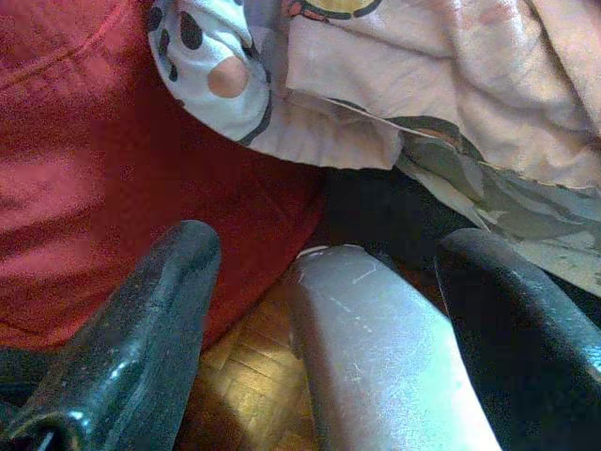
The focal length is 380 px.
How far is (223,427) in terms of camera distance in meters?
0.514

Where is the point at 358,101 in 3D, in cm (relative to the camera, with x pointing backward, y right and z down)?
(-23.9, 3.7, -8.2)

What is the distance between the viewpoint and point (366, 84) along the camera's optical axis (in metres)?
0.230

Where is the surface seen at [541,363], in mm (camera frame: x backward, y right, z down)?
(-62, 40, 23)

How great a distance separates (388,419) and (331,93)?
0.620 ft

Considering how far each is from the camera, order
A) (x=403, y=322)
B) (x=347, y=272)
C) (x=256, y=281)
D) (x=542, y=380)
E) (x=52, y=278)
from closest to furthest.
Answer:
1. (x=542, y=380)
2. (x=403, y=322)
3. (x=347, y=272)
4. (x=52, y=278)
5. (x=256, y=281)

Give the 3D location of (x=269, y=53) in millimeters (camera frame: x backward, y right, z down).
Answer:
(-236, -20, -111)

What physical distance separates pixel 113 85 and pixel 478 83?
0.217 meters

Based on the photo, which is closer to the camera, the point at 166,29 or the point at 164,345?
the point at 164,345

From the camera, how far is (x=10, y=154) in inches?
7.56

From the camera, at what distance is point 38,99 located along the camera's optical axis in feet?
0.608

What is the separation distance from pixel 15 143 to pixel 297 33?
16.3 cm

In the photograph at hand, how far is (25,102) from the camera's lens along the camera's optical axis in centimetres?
18.1

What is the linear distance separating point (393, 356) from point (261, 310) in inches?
18.26

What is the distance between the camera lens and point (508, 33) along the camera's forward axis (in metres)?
0.203

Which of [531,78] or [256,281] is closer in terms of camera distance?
[531,78]

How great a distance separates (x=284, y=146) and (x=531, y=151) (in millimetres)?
167

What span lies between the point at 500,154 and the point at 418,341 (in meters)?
0.173

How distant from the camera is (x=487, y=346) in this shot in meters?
0.077

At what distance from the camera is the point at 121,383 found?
55 millimetres

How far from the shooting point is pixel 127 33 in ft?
0.699

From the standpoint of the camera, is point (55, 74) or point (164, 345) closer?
point (164, 345)

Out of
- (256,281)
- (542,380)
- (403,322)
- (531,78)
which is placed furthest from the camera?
(256,281)
